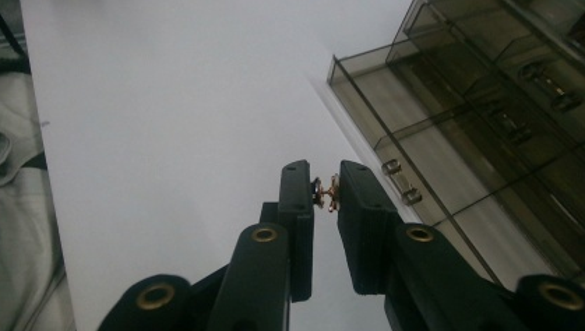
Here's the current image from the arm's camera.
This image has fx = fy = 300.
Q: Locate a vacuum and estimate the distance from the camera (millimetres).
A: I can't spot any vacuum.
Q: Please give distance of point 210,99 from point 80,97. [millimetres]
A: About 98 millimeters apart.
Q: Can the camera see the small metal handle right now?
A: yes
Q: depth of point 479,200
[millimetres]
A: Depth: 226 millimeters.
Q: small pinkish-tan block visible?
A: no
